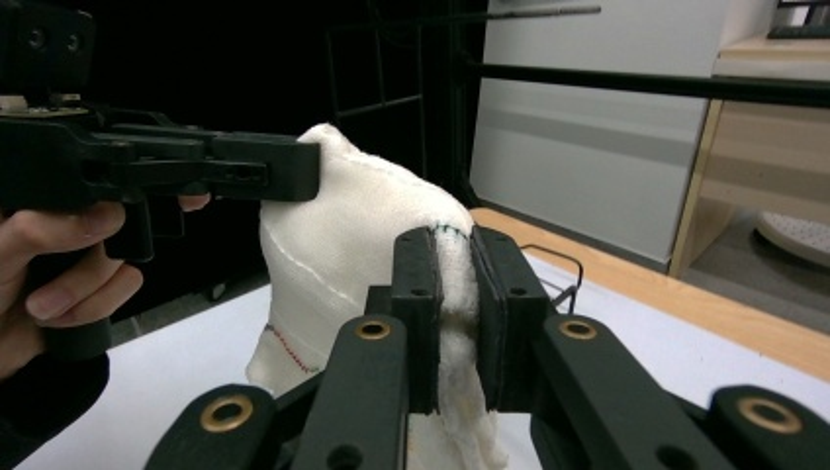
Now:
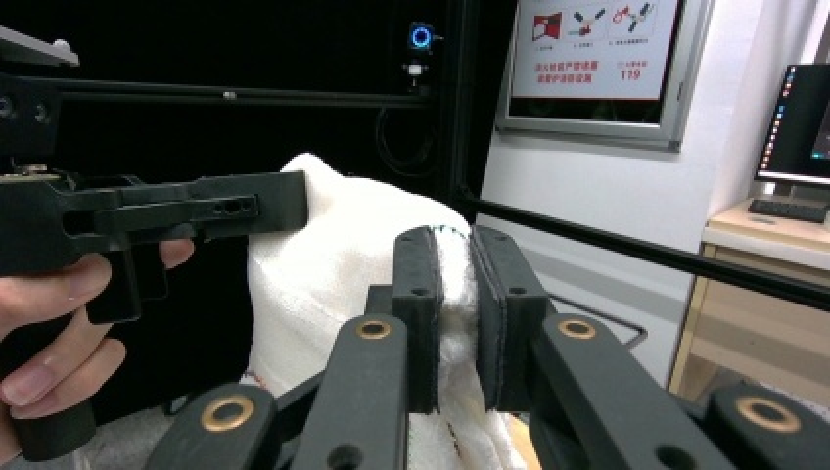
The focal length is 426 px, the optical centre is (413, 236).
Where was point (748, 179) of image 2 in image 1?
[770, 7]
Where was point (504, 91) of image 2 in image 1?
out of view
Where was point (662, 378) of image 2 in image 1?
[671, 225]
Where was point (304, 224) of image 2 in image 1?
moved
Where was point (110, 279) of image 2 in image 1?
moved
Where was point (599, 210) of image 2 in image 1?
[607, 60]
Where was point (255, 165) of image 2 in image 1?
[249, 44]
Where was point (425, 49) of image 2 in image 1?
out of view
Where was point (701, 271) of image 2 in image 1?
[712, 93]
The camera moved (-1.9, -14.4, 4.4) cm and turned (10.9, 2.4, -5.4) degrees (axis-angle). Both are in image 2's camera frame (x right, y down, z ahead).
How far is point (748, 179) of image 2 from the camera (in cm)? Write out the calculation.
In image 1: (770, 7)
Lens distortion: small
With the camera's turn undone = (770, 7) rotated by (-10.9, -2.4, 5.4) degrees = (732, 137)
Shift in y = 137 - 179 = -42 px
Pixels from centre = 137 - 236 = -99 px
Depth = (focal length × move down - pixels from centre × move ahead) / shift = (426 × (-14.4) - (-99) × 4.4) / (-42) = (-6134.4 - (-435.6)) / (-42) = -5698.8 / (-42) = 135.7 cm
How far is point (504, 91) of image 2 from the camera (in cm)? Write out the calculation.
In image 1: out of view, so can't triangulate
Estimated depth ≈ 152.2 cm
